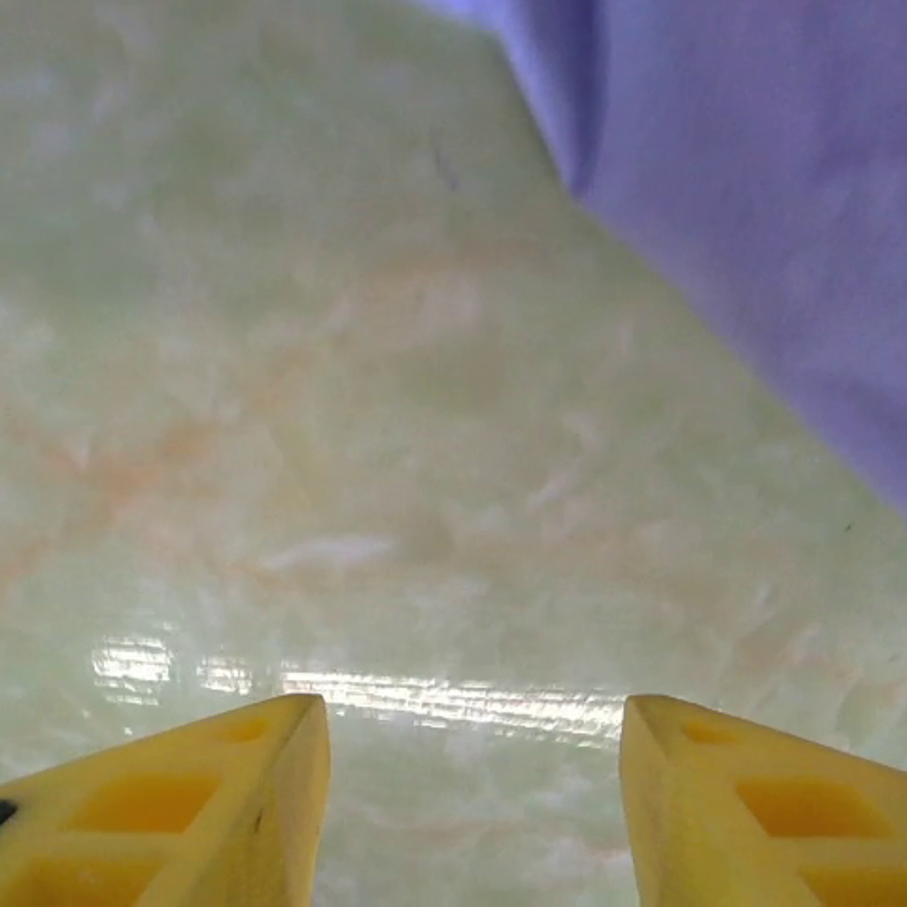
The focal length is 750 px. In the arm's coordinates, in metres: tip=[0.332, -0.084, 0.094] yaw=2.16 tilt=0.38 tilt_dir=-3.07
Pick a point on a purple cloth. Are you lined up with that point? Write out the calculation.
Purple cloth: at (843, 246)
Going straight down, the gripper lands at: (409, 519)
Error right in the picture ~ 0.103 m
Error up in the picture ~ 0.064 m
Picture right, in the arm's axes = (cos(yaw), sin(yaw)) = (cos(2.16), sin(2.16)) = (-0.556, 0.831)
Picture up, in the arm's axes = (-sin(yaw), cos(yaw)) = (-0.831, -0.556)
Move = error right * picture right + error up * picture up = 0.103 * (-0.556, 0.831) + 0.064 * (-0.831, -0.556) = (-0.110, 0.050) m
Target = tip + move = (0.332, -0.084) + (-0.110, 0.050) = (0.222, -0.034) m
Distance to move = sqrt((-0.110)**2 + 0.050**2) = 0.121 m
Lined up (within 0.02 m)? 0.121 >= 0.02, so no
